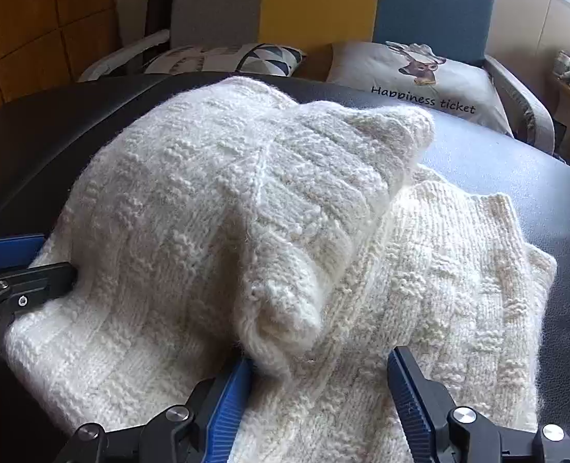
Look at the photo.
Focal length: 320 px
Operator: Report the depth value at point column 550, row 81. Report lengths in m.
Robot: 0.886m
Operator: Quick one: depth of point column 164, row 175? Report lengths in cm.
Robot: 13.3cm
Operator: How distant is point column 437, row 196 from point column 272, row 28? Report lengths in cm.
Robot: 102.8cm
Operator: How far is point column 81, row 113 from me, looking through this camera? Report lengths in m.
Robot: 0.416m
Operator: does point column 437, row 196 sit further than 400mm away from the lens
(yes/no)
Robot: no
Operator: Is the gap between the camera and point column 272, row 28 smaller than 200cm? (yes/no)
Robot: yes
